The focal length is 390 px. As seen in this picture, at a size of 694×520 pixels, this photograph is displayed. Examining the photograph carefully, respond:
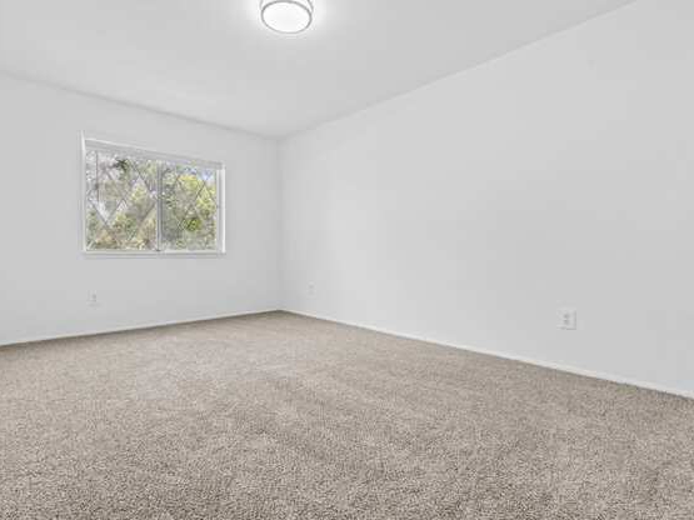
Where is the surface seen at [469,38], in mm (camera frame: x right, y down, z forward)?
(794, -1452, 2599)

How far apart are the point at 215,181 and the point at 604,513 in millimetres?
4231

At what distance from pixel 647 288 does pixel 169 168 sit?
4.08 meters

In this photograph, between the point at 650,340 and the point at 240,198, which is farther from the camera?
the point at 240,198

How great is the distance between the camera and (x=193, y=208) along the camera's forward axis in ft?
13.8

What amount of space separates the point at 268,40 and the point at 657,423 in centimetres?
298

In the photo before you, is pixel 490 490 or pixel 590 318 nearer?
pixel 490 490

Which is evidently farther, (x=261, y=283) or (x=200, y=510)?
(x=261, y=283)

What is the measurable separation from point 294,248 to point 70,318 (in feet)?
7.75

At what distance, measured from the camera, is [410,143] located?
3.44 m

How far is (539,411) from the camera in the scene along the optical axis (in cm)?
190

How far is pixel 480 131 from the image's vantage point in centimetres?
298

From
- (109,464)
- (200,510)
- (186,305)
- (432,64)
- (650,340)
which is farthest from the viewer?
(186,305)

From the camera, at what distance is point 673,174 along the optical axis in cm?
217

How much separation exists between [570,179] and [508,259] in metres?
0.64

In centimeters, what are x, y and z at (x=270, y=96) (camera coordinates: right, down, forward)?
(-70, -147, 347)

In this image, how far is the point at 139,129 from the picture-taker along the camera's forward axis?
365 cm

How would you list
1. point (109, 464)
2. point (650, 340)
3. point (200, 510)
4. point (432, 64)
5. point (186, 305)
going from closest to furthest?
point (200, 510)
point (109, 464)
point (650, 340)
point (432, 64)
point (186, 305)

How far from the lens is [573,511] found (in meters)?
1.17

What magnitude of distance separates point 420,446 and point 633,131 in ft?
6.89

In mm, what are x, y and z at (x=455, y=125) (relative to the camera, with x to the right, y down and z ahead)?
(849, -1061, 3129)

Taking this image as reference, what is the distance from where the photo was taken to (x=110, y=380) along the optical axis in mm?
2181

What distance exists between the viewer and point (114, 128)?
11.5ft
